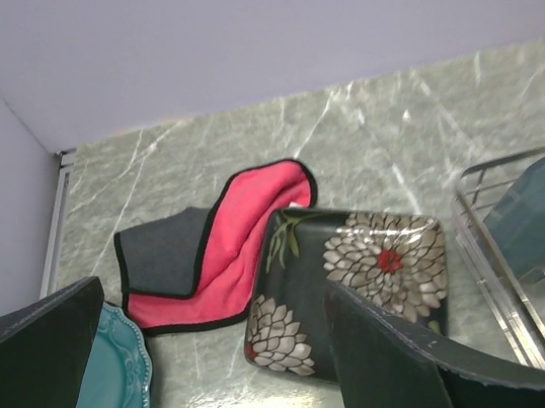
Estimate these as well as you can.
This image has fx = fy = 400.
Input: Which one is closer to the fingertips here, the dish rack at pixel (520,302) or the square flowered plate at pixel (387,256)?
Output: the dish rack
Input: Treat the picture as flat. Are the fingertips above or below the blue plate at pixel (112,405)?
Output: above
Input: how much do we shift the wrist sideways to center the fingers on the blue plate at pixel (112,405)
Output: left 11.6 centimetres
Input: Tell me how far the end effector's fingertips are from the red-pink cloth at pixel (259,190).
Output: 35.8 centimetres
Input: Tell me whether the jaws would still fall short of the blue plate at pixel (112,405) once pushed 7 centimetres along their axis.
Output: no
